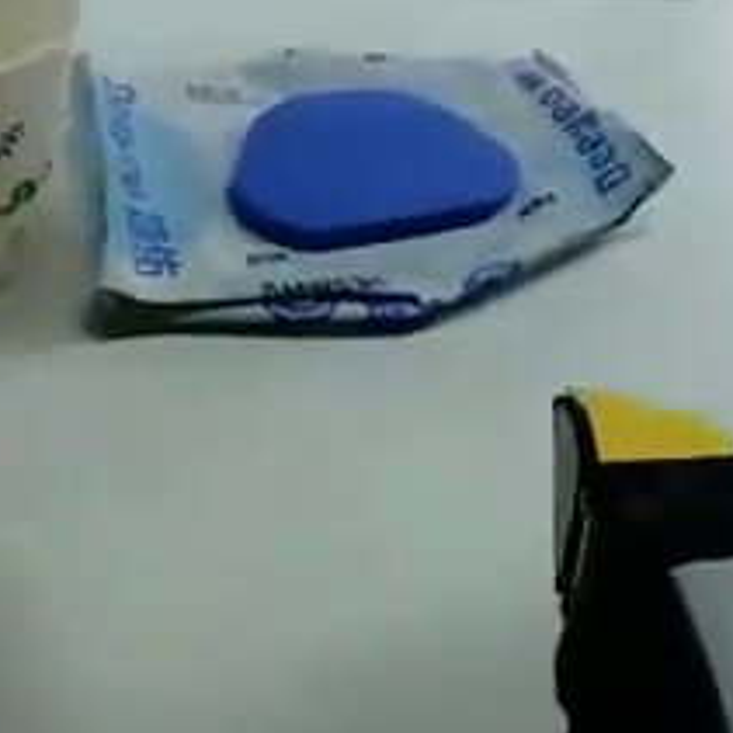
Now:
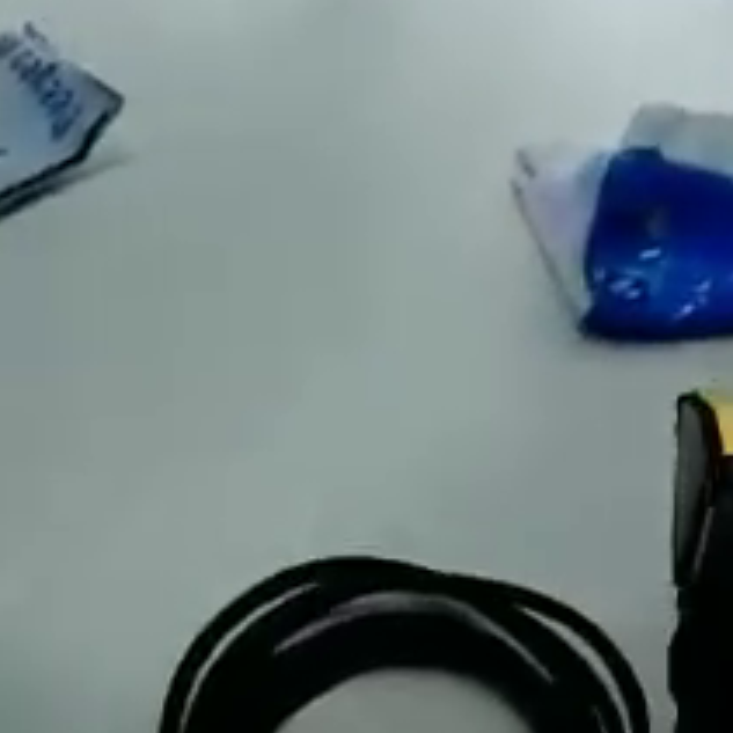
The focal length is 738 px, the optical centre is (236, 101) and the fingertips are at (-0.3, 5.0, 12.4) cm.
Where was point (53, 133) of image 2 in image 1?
[598, 189]
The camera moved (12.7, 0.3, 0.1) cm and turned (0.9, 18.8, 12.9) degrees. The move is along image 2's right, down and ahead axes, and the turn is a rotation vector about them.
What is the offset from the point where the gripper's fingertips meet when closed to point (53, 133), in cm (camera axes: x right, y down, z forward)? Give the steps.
Same point in image 1: (598, 189)
Lens distortion: too large to triangulate
Estimated depth ≈ 29.0 cm
Right of the camera = (x − centre x) × depth / focal length = (53 − 236) × 29.0 / 738 = -7.2 cm
Down from the camera = (y − centre y) × depth / focal length = (133 − 101) × 29.0 / 738 = 1.3 cm
Offset = (right, down, depth) − fingertips = (-7.2, 1.3, 29.0) − (-0.3, 5.0, 12.4) = (-6.9, -3.7, 16.6) cm
Between the fingers? no
